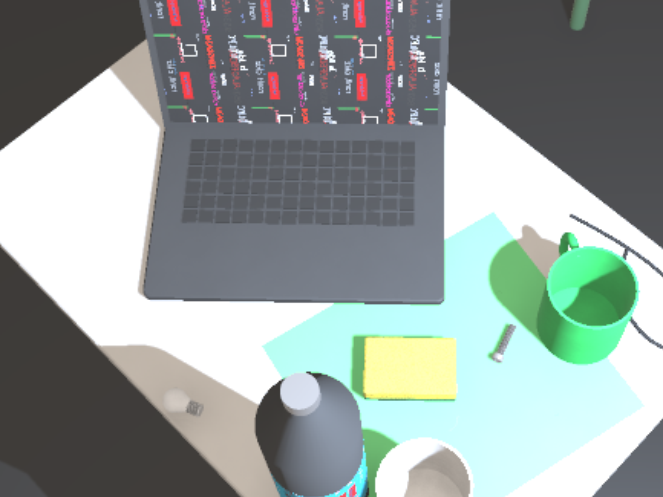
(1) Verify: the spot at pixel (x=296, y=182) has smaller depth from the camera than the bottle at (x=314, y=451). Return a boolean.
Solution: False
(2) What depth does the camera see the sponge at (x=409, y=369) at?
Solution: 1.1 m.
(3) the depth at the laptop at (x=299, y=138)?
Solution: 1.3 m.
